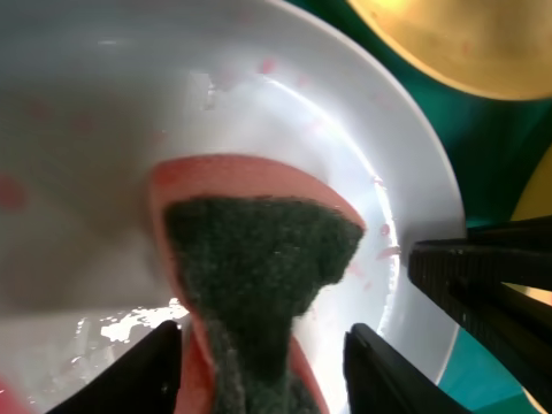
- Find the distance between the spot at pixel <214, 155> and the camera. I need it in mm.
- 97 mm
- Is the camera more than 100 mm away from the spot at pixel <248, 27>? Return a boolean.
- False
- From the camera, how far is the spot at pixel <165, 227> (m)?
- 0.079 m
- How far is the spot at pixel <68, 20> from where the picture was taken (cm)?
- 7.4 cm
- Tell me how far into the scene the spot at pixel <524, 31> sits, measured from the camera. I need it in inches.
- 4.8 in
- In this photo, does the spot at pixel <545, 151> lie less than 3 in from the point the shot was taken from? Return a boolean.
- False
